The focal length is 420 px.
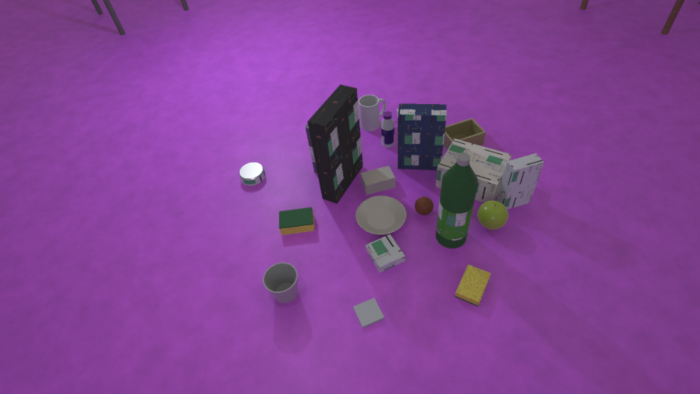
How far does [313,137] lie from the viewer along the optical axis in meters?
1.163

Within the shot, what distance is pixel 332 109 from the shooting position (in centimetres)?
115.5

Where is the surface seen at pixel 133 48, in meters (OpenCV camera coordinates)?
(-1.114, -0.768, 2.173)

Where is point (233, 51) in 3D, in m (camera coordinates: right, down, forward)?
(-0.573, -0.714, 2.066)

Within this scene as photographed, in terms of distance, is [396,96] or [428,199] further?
[396,96]

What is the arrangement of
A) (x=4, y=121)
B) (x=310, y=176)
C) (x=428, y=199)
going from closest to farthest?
(x=428, y=199), (x=310, y=176), (x=4, y=121)

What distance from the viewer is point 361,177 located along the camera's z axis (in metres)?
1.362

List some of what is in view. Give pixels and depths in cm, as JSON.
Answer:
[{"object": "ball", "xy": [423, 205], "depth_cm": 124.2}, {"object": "can", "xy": [251, 173], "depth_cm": 141.6}, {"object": "box", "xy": [337, 142], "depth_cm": 120.6}]

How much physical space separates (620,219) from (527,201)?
0.838 ft

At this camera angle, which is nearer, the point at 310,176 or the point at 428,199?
the point at 428,199

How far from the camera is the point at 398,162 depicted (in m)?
1.401

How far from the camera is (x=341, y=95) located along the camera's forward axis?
119.6 centimetres

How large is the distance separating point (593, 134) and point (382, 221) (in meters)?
0.821

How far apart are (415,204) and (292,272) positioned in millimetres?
418

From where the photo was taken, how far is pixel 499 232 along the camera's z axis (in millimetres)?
1217

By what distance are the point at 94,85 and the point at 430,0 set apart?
173.3 cm

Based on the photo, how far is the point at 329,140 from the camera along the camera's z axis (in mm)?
1157

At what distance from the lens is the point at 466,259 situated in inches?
45.86
